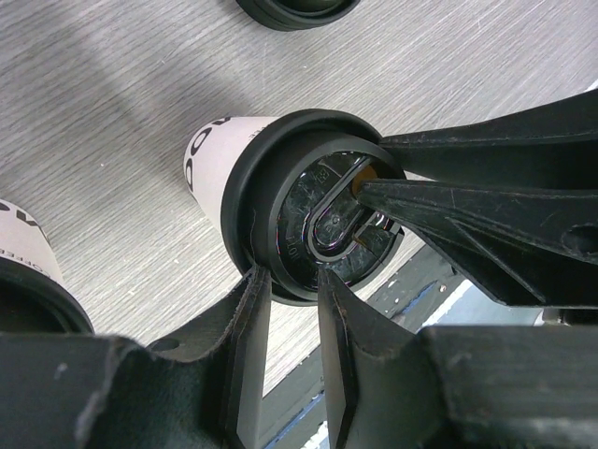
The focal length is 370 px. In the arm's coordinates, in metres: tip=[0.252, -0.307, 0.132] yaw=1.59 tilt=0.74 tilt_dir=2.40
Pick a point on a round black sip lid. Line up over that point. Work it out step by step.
Round black sip lid: at (300, 219)
Going straight down, the gripper lands at: (291, 271)
Gap right in the picture ≈ 0.003 m
Gap up in the picture ≈ 0.022 m
Picture right, in the arm's axes = (cos(yaw), sin(yaw)) = (cos(1.59), sin(1.59)) = (-0.019, 1.000)
Picture up, in the arm's axes = (-sin(yaw), cos(yaw)) = (-1.000, -0.019)
Move = gap right × picture right + gap up × picture up = 0.003 × (-0.019, 1.000) + 0.022 × (-1.000, -0.019) = (-0.022, 0.003) m
New position = tip + move = (0.252, -0.307) + (-0.022, 0.003) = (0.230, -0.304) m
Length of the move = √((-0.022)² + 0.003²) = 0.022 m
Already lined up (within 0.02 m)? 0.022 ≥ 0.02, so no
